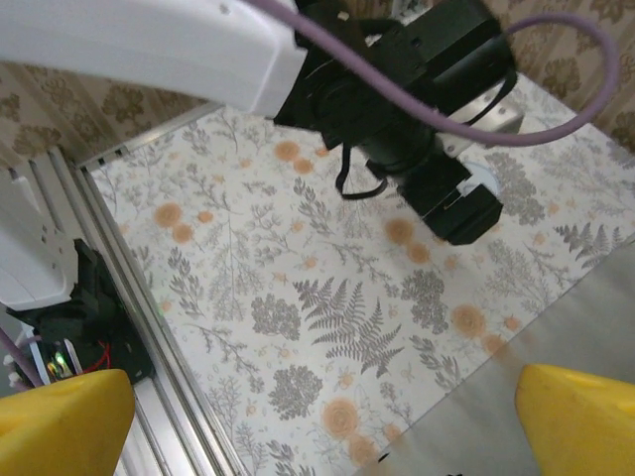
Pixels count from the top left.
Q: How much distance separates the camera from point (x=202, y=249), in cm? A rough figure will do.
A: 53 centimeters
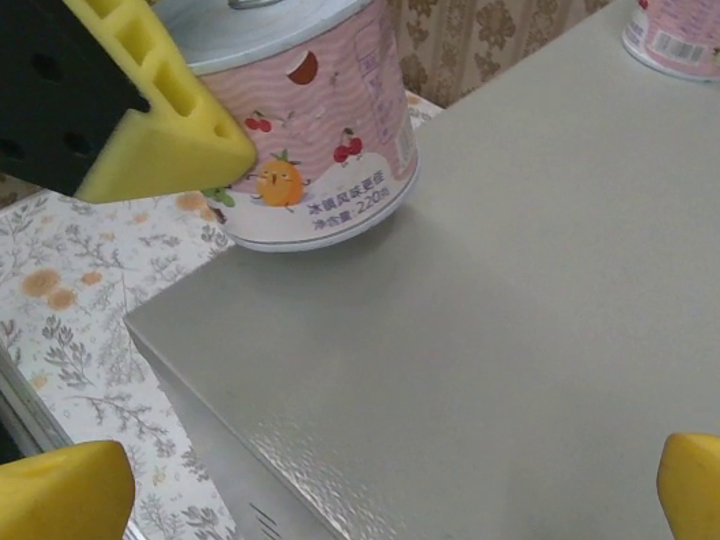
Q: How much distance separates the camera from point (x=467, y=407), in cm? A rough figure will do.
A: 16 centimeters
